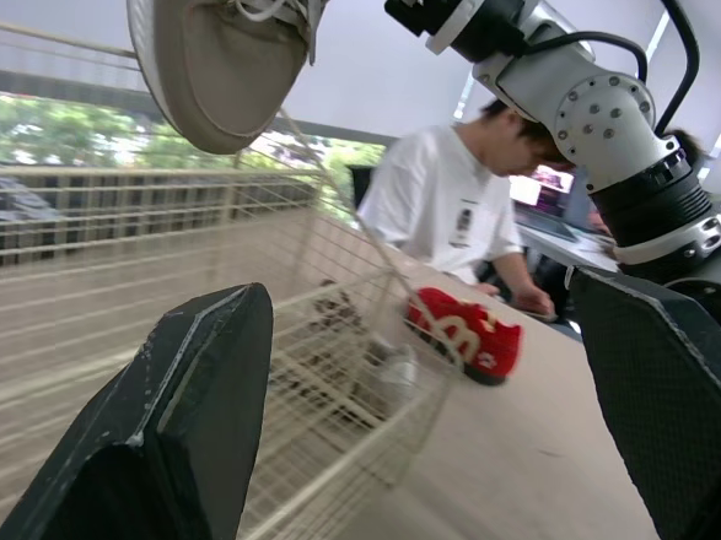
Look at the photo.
Prompt: distance camera the surface at <291, 16>
Response: 244 mm

Prompt: distance camera the surface at <382, 470>
Response: 340 mm

Prompt: distance camera the surface at <650, 141>
Response: 257 mm

Prompt: distance camera the surface at <533, 17>
Response: 268 mm

Prompt: distance camera the surface at <641, 441>
Response: 76 mm

Prompt: distance camera the surface at <645, 395>
Response: 74 mm

Prompt: how far away is the surface at <631, 318> from the camera in this shot
Response: 75 mm

Prompt: What's the straight distance from the surface at <291, 16> over to the surface at <382, 470>?
Response: 290 mm

